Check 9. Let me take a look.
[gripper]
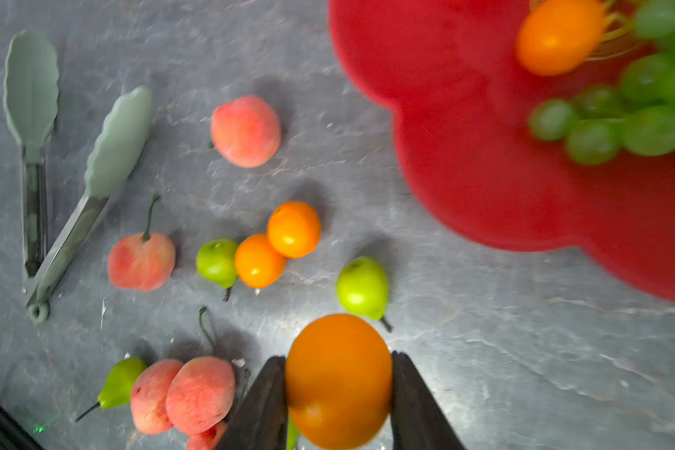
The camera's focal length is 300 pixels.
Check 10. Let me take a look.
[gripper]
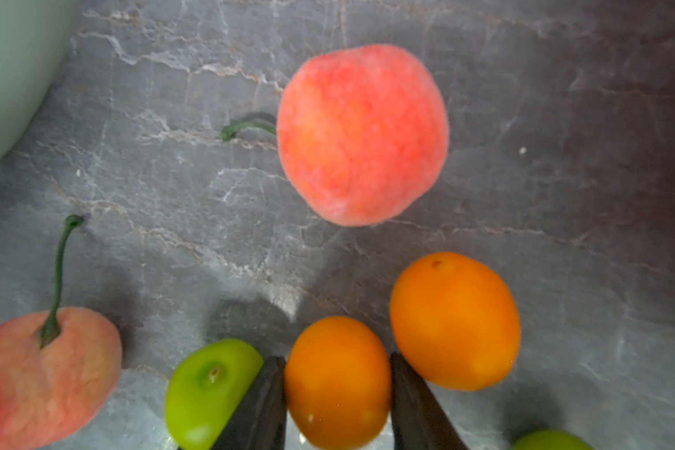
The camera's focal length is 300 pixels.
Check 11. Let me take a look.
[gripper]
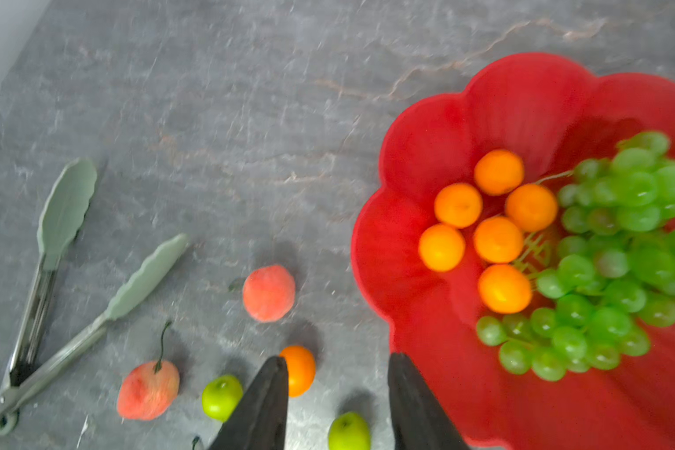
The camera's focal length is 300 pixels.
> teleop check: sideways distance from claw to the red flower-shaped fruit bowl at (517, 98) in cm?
13.9 right
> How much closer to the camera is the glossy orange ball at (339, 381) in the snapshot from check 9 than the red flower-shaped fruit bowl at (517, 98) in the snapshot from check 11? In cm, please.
14.6
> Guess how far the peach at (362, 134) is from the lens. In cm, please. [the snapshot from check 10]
5.7
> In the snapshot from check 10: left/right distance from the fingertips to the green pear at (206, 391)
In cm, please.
3.7 left
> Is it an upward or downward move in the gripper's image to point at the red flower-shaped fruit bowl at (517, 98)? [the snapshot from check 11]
up
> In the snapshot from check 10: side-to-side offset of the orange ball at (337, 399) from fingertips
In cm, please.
0.1 right
